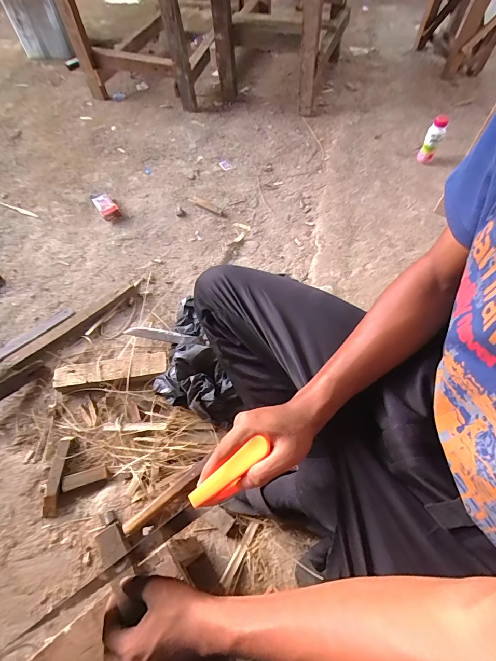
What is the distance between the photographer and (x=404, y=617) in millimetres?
229

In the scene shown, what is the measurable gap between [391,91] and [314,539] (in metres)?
1.691

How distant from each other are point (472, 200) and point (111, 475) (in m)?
0.755

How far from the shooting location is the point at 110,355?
85.2 cm

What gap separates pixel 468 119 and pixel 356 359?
1.458m

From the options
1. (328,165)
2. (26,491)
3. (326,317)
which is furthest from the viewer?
(328,165)

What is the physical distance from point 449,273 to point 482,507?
245 millimetres

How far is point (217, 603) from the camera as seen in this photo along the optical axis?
1.066 ft

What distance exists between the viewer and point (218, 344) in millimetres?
568

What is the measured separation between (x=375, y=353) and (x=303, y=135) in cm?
118.8

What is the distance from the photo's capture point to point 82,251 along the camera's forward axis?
3.369ft

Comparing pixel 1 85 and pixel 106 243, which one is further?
pixel 1 85

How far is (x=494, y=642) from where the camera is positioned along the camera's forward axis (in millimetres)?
190

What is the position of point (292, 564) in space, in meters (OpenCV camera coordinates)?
(0.079, 0.412, 0.587)

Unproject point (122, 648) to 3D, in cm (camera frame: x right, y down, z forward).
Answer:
(-12.4, 31.6, 33.0)

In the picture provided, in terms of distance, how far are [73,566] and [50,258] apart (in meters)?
0.813

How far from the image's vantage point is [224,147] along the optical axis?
1.275m

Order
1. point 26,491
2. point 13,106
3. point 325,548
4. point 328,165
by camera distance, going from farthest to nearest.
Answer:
point 13,106 > point 328,165 > point 26,491 > point 325,548

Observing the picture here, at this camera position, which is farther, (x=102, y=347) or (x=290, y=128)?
(x=290, y=128)

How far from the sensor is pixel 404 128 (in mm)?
1291

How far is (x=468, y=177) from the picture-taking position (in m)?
0.324

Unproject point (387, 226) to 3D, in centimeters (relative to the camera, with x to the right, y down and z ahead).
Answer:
(43.6, -32.4, 103.8)

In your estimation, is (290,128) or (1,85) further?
(1,85)
